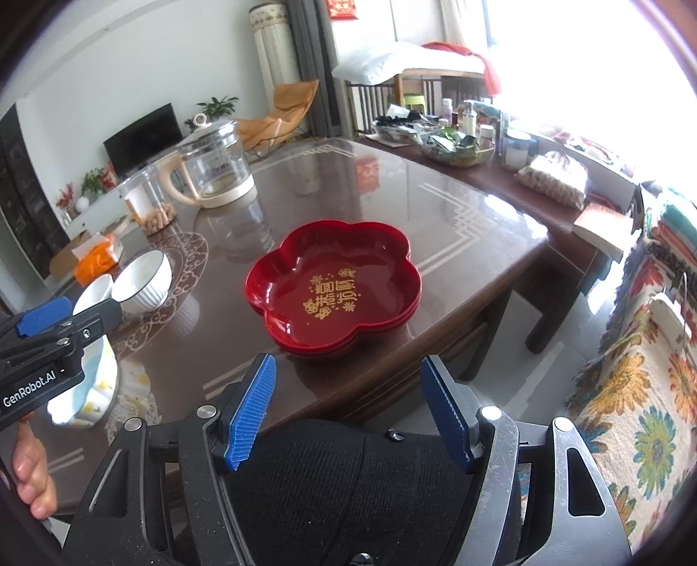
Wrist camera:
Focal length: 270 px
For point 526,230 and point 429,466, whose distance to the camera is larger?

Point 526,230 sits farther back.

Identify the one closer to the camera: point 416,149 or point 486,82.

Point 416,149 is nearer the lens.

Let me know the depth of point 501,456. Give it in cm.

That's 5.2 cm.

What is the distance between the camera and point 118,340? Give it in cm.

I'd say 31.2 cm.

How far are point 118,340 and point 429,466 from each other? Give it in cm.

I get 45.6 cm.

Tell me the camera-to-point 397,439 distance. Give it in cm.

It's roughly 19.0 cm from the lens.

